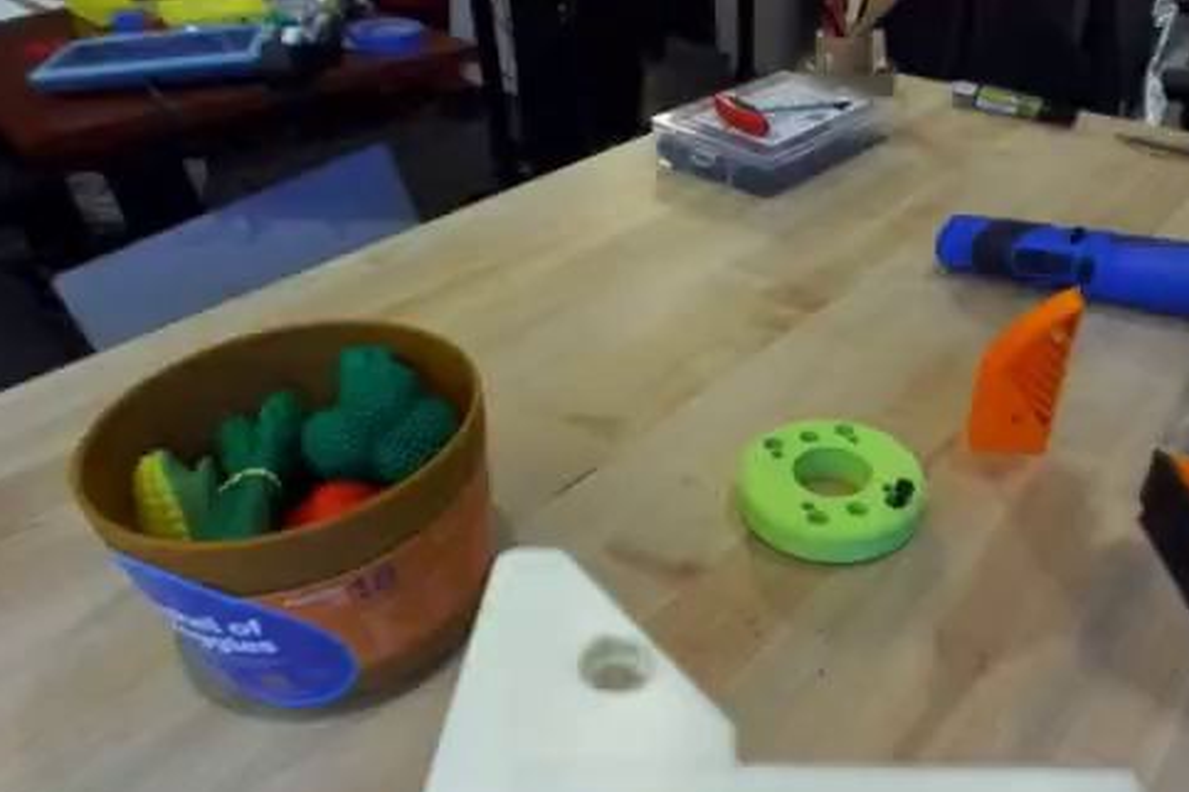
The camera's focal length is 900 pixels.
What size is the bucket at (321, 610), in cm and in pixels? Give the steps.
True span ≈ 15.6 cm
Edges: (253, 333), (331, 703)
Span in the image = sqrt((331 - 253)^2 + (703 - 333)^2) = 378 px
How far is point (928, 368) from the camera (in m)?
0.539
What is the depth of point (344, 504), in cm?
34.0
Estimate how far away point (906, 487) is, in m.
0.413
